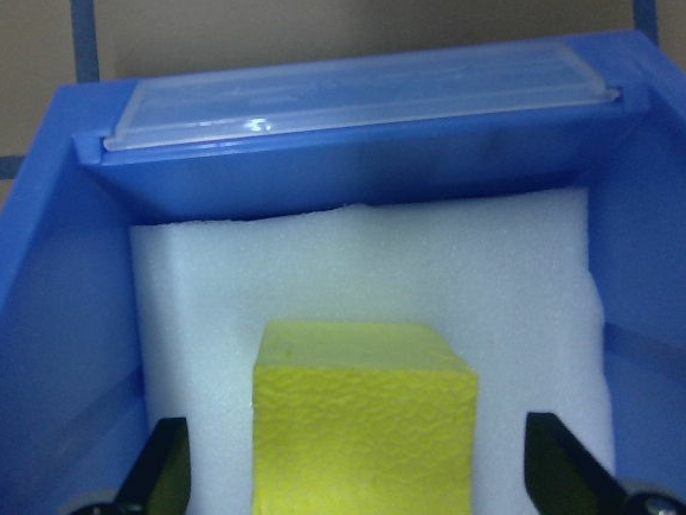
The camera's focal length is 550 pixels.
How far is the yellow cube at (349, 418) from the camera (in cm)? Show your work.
Actual span ≈ 5.8 cm
Endpoints: (253, 418), (475, 420)
Span in the image = √((475 - 253)² + (420 - 418)²) = 222 px
Distance = focal length · actual span / span in the image = 550 · 5.8 / 222 = 14.4 cm
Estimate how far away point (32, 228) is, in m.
0.14
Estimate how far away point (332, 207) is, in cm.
21.0
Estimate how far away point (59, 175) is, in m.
0.16
